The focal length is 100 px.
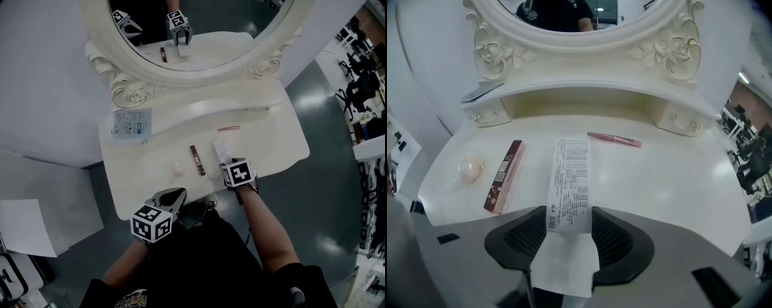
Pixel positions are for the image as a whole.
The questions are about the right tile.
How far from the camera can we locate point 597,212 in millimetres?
88

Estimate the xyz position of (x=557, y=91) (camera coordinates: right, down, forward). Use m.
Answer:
(-0.062, -0.182, 0.279)

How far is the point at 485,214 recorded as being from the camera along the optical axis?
0.108 meters

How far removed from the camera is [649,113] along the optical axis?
25.8 centimetres

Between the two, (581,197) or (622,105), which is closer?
(581,197)

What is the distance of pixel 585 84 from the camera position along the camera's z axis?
171 millimetres

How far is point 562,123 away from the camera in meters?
0.237

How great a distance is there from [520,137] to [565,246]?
0.214m

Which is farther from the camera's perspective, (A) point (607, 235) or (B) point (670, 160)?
(B) point (670, 160)

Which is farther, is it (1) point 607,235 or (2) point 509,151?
(2) point 509,151

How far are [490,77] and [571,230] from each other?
0.453 meters

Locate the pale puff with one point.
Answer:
(471,166)

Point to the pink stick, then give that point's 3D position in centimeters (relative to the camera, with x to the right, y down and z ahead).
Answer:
(613, 139), at (6.5, -2.8, 19.4)

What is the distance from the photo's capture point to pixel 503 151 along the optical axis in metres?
0.186

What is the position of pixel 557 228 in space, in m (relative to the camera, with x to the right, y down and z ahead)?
(-0.021, 0.077, 0.092)

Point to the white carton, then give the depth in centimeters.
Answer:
[571, 175], 11.4 centimeters

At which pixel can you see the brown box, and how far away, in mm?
[504, 175], 130 mm

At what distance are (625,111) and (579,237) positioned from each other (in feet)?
0.978

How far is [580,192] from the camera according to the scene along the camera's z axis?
0.107 metres

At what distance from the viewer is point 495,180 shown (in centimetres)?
12.4

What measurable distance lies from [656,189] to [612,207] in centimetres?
7.5
